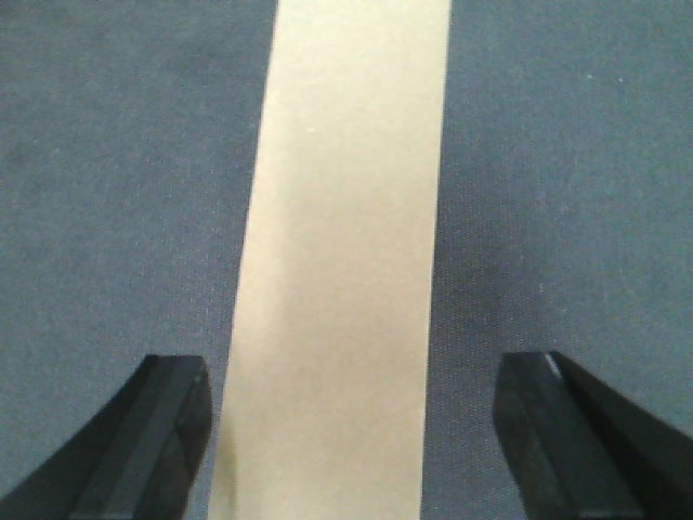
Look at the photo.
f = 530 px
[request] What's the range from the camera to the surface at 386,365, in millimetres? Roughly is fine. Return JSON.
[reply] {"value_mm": 121}
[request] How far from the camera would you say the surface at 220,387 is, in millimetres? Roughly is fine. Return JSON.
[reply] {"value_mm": 257}
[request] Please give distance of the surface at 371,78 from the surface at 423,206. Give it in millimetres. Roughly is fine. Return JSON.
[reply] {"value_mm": 40}
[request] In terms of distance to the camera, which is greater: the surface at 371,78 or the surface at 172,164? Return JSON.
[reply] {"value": "surface at 172,164"}
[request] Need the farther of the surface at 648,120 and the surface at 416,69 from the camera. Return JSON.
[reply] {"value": "surface at 648,120"}
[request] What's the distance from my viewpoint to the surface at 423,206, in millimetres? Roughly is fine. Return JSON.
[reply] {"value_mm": 133}
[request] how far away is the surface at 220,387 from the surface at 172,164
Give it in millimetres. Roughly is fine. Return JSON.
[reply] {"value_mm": 143}
